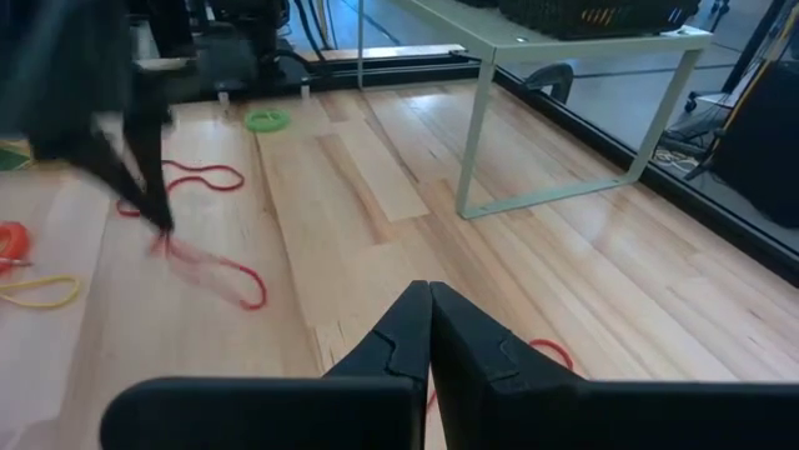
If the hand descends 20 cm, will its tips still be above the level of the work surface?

no

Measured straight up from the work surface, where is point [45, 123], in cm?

It's 14.5 cm up.

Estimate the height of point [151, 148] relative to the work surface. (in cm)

It's 10.3 cm up.

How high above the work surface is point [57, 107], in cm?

It's 14.9 cm up.

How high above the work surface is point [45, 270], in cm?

Its height is 0.0 cm.

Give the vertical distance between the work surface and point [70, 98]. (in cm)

Its height is 15.1 cm.

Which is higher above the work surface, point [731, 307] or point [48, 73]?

It's point [48, 73].

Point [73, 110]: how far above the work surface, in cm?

It's 14.5 cm up.

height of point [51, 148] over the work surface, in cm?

Its height is 11.6 cm.

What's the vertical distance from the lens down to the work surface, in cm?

The camera is at 23.0 cm.

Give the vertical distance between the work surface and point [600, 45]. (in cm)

Its height is 15.0 cm.

